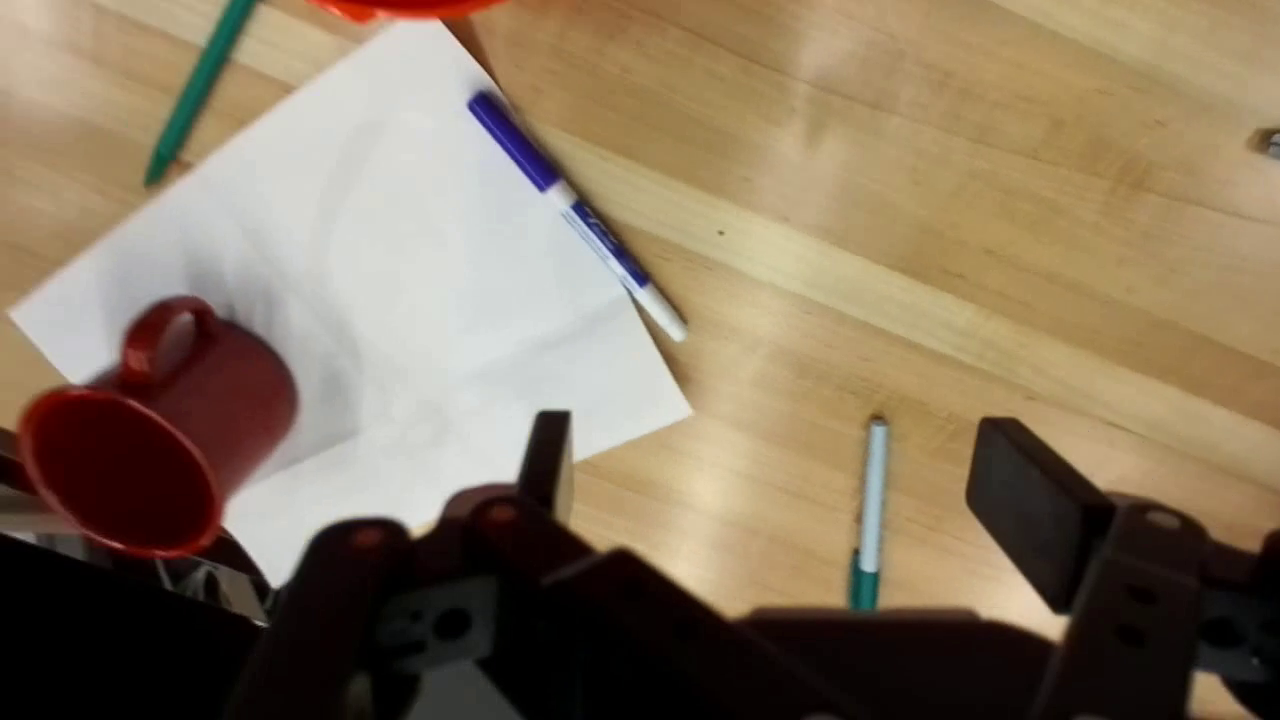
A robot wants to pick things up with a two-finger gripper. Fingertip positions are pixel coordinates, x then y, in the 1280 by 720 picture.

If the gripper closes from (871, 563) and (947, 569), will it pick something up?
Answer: No

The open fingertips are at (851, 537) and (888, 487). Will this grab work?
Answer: No

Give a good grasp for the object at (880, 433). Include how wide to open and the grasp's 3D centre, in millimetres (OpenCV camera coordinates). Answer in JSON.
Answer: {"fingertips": [[838, 509], [900, 510]], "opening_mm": 32, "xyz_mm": [118, 77, 381]}

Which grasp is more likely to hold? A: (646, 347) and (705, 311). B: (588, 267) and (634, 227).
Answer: B

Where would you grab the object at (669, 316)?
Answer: [[559, 244], [617, 200]]

